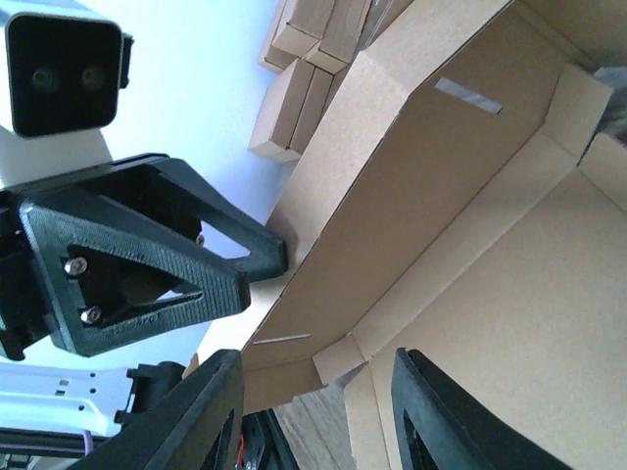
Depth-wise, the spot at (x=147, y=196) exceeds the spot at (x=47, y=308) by 26 mm.
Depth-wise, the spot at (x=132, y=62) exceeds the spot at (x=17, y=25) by 562 mm.
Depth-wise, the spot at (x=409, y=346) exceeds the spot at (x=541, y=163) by 53 mm.
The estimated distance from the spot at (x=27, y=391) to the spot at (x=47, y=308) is 323 mm.
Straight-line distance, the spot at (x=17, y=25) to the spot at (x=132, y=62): 655 mm.
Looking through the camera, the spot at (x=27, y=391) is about 383 mm away.
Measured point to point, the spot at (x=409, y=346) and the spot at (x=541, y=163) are 139 mm apart.
